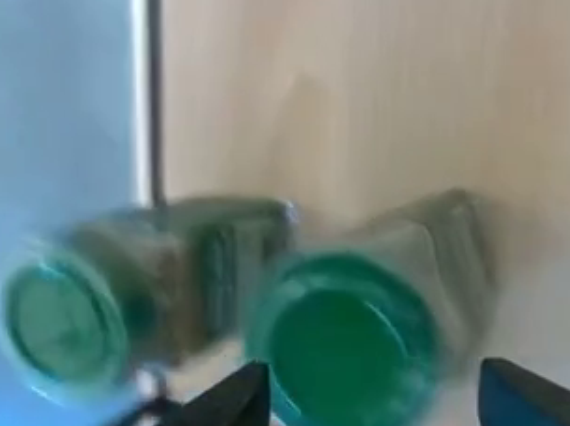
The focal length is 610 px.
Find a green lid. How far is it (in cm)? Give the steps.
Location: (342, 337)
Edges: (258, 308), (432, 395)
Apparent span = √((432 - 258)² + (395 - 308)²) = 195 px
Physical span ≈ 4.1 cm
Distance from the camera = focal length × physical span / apparent span = 610 × 4.1 / 195 = 12.8 cm
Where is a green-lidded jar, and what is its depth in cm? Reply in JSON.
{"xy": [122, 292], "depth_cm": 14.3}
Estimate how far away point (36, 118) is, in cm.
128.9
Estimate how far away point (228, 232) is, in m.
0.184
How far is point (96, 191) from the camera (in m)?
1.280
